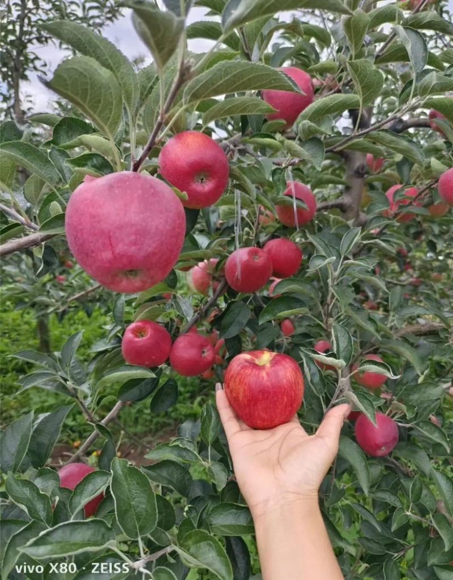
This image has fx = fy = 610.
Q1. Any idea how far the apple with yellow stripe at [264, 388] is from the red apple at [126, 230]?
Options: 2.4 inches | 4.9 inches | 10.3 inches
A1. 10.3 inches

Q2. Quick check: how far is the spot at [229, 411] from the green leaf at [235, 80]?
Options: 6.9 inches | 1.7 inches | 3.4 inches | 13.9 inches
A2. 13.9 inches

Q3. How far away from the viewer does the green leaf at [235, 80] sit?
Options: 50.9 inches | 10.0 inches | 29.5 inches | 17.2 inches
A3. 17.2 inches

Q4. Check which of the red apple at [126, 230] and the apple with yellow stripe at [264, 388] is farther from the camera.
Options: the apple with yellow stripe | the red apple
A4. the apple with yellow stripe

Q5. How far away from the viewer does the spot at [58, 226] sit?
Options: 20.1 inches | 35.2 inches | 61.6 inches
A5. 20.1 inches

